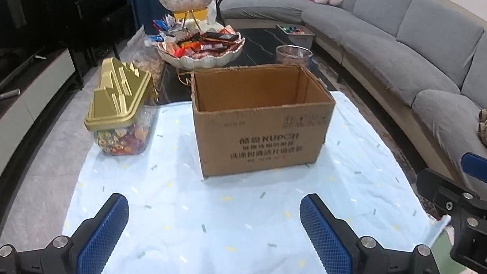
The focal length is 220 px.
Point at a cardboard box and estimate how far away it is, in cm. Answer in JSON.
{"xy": [264, 117], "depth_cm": 33.4}
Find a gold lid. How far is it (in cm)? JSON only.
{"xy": [124, 87], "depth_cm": 45.0}
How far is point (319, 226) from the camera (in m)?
0.086
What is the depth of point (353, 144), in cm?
45.5
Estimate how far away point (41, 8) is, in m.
1.177
